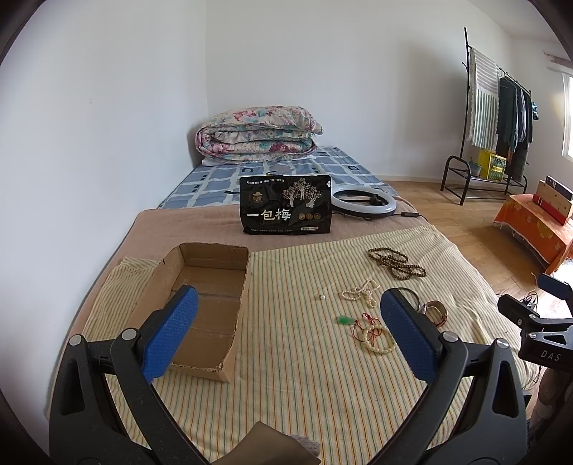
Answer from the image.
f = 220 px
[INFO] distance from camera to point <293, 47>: 1.286 meters
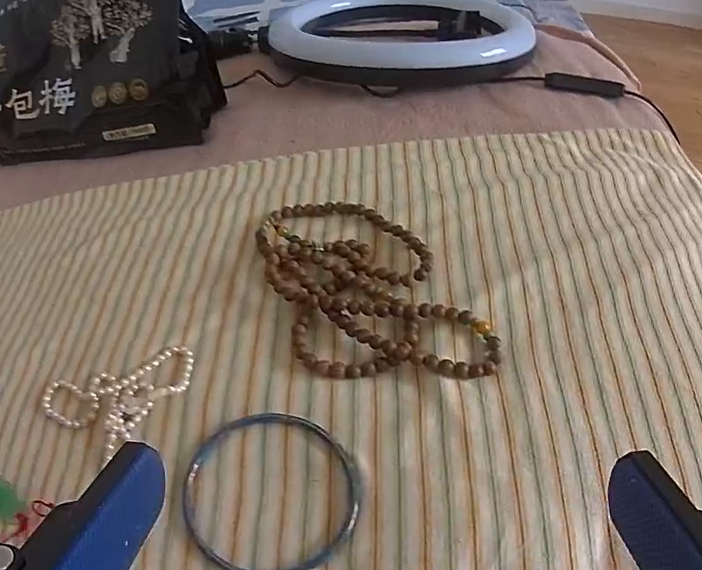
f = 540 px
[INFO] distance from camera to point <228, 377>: 0.236 meters
